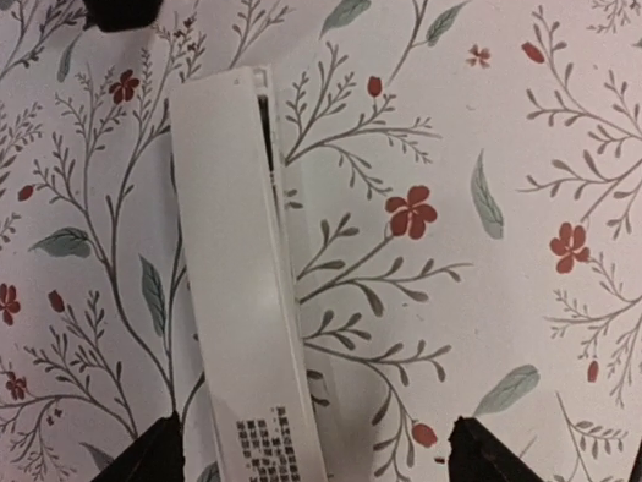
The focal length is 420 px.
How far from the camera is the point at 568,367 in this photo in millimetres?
132

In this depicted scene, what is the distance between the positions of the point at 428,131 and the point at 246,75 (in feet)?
0.218

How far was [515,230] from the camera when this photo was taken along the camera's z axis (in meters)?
0.138

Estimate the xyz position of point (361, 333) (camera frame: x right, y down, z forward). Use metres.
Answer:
(0.013, 0.031, 0.136)

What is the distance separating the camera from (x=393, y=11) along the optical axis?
14.7 cm

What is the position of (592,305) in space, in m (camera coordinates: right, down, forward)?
(0.102, 0.025, 0.134)

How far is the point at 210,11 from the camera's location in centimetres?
15.0

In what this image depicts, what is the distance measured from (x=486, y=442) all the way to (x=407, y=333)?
0.193ft

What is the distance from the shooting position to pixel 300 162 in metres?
0.143

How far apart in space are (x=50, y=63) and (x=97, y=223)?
0.085 m

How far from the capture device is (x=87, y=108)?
0.487 ft

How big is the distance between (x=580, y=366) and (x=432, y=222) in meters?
0.081

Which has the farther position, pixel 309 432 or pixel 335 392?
pixel 335 392

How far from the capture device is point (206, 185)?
0.380 ft

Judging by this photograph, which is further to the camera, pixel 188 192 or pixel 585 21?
pixel 585 21

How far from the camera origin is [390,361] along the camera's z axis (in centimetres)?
13.5

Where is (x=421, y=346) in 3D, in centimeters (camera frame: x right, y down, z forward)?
(3.4, 3.6, 13.5)

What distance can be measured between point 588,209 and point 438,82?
76mm

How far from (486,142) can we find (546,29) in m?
0.065

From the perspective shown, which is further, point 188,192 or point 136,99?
point 136,99

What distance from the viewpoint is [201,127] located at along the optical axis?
117 millimetres
